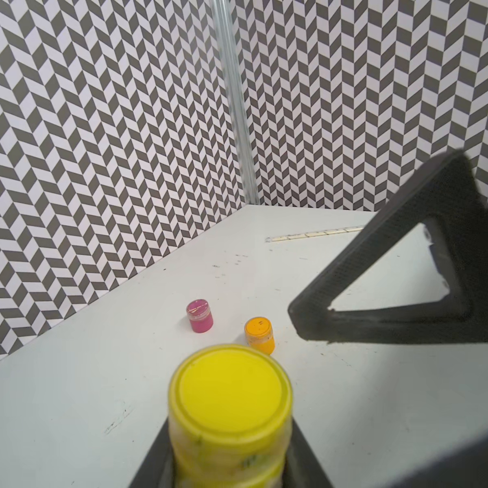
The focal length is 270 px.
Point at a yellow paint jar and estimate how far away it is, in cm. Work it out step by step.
Pixel: (228, 448)
Opposite edges: (168, 416), (292, 416)
Size in pixels = 292 - 168 = 124 px
Real size: about 2.9 cm
Distance from the camera = focal length * real size / size in pixels = 270 * 2.9 / 124 = 6.3 cm
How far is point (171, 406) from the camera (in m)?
0.066
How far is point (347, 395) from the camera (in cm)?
26.9
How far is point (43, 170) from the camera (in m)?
0.468
